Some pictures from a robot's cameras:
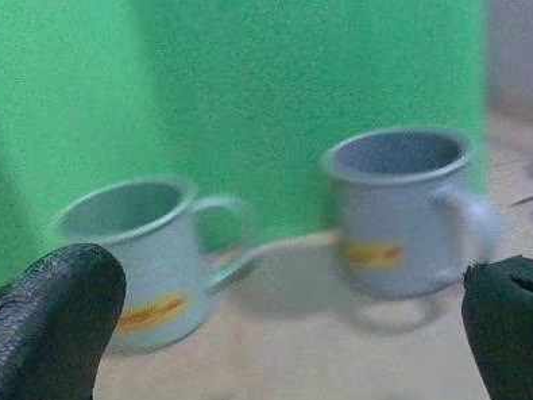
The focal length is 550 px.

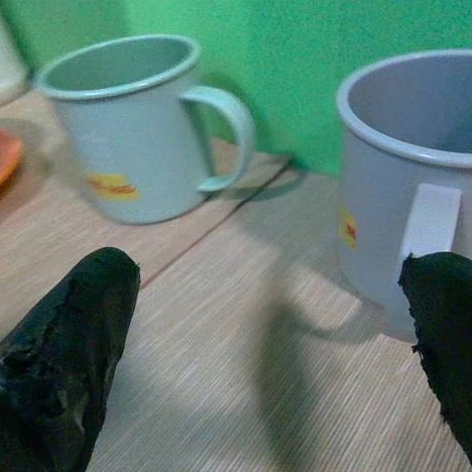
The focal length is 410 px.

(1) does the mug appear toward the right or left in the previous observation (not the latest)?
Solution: Right.
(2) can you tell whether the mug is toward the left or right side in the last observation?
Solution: Left.
